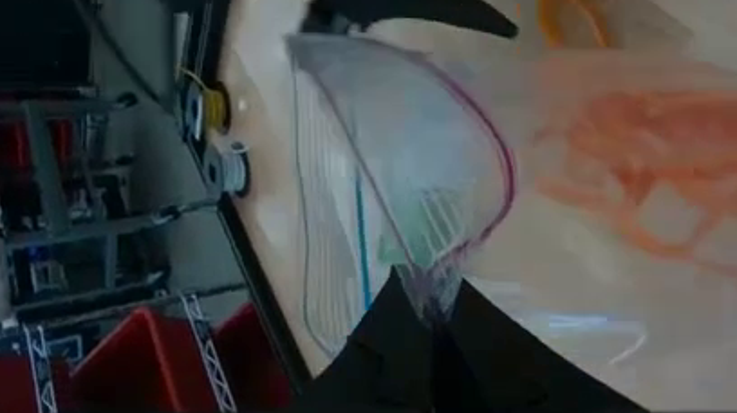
Out of the point at (197, 376) and the point at (49, 258), the one further from the camera is the point at (49, 258).
Out of the point at (168, 275) and the point at (725, 172), the one further from the camera is the point at (168, 275).
Out of the point at (658, 170) and the point at (27, 217), the one further from the camera is the point at (27, 217).
The point at (161, 253) lies at roughly three hundred eighty-four centimetres from the camera.
